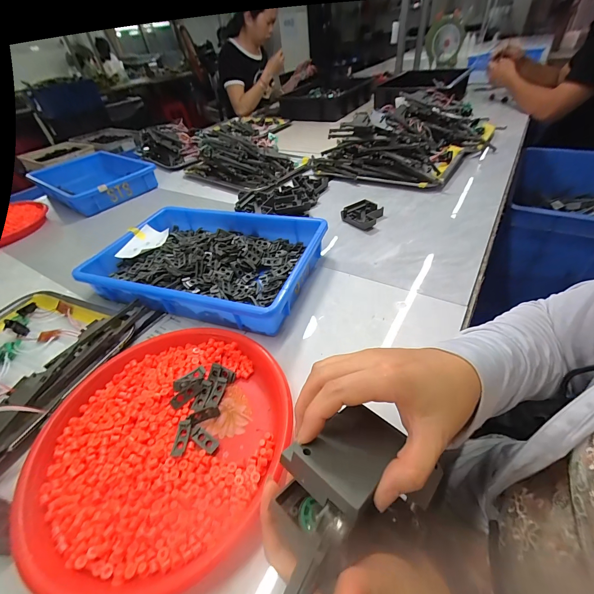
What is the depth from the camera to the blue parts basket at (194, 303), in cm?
50.8
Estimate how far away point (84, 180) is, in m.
0.869
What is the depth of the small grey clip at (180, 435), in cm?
30.0
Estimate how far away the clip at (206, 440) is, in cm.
30.3
